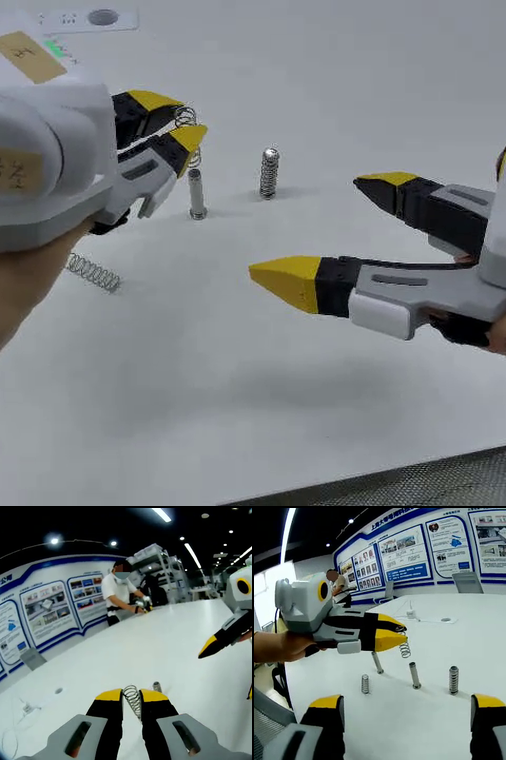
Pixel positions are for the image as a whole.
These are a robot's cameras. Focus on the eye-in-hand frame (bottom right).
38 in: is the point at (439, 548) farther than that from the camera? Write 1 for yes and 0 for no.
1
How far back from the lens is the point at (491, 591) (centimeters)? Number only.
147.8
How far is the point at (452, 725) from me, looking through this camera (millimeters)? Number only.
151
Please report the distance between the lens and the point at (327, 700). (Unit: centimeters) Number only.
10.1
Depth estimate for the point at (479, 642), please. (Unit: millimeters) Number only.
309
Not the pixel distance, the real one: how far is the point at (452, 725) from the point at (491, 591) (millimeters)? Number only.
2133
